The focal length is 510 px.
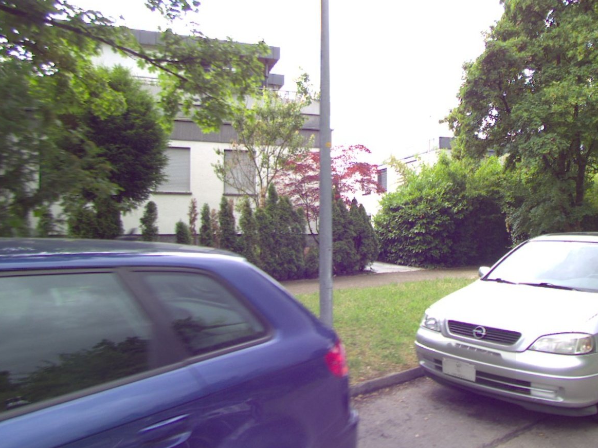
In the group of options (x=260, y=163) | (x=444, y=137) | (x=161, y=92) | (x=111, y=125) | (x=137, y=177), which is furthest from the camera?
(x=444, y=137)

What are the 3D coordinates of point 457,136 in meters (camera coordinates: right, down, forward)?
(4.71, -2.48, 14.75)

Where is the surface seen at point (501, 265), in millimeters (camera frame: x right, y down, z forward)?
(2150, 421, 5274)

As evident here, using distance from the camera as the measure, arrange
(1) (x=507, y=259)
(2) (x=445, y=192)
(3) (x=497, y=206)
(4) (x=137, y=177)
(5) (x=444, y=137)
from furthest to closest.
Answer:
(5) (x=444, y=137) > (3) (x=497, y=206) > (2) (x=445, y=192) > (4) (x=137, y=177) > (1) (x=507, y=259)

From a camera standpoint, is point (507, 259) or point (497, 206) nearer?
point (507, 259)

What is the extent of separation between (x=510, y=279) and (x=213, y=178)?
1387cm

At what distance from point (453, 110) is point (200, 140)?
27.7ft

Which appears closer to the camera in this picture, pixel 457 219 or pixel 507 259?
pixel 507 259

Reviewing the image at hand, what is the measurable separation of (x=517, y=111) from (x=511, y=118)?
0.94 metres

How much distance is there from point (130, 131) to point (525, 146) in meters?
8.60

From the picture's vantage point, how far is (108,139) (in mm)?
10660

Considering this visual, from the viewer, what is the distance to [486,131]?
15.0 meters

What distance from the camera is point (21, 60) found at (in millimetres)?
3451

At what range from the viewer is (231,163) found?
15135 mm

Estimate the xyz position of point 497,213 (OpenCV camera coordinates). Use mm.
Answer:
(7003, -345, 17480)

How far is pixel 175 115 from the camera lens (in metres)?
7.60

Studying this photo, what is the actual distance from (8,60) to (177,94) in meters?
4.04

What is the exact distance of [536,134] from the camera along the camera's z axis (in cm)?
1117

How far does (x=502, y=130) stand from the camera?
48.8 feet

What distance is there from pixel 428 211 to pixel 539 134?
489 cm

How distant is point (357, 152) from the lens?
14.9 m

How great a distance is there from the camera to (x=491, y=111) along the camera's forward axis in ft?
45.8
